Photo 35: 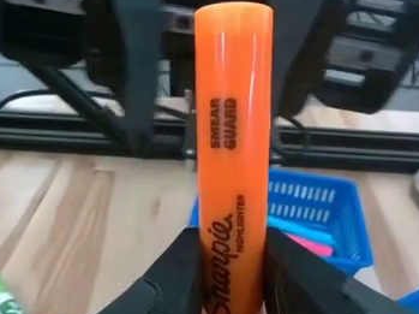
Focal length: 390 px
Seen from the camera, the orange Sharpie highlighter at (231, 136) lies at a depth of 8 cm.
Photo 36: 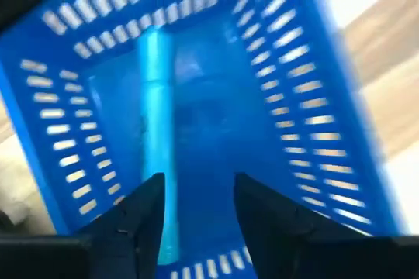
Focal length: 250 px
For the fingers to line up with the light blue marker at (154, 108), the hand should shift 2 cm left.
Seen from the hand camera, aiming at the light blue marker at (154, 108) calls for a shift up.
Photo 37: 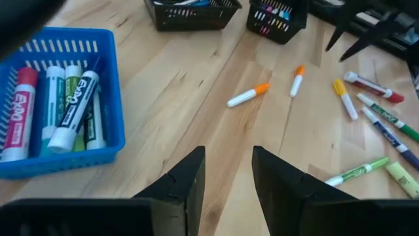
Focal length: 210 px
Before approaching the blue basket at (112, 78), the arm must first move 11 cm left and 2 cm up.
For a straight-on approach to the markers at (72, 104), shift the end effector 14 cm left and 0 cm up.
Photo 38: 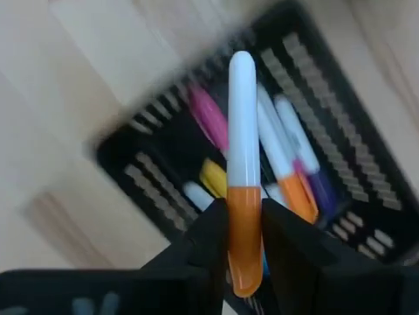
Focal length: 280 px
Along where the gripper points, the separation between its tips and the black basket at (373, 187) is 6 cm.
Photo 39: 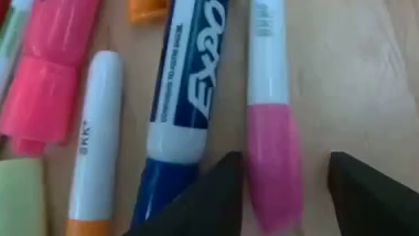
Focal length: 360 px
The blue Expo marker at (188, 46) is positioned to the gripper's left.
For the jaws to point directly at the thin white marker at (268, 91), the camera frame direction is up.
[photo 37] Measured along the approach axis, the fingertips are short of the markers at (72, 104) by 10 cm.
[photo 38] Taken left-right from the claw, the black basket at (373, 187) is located 8 cm right.
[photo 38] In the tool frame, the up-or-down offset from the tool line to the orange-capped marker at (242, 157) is 2 cm up.
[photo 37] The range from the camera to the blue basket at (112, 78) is 22 cm.
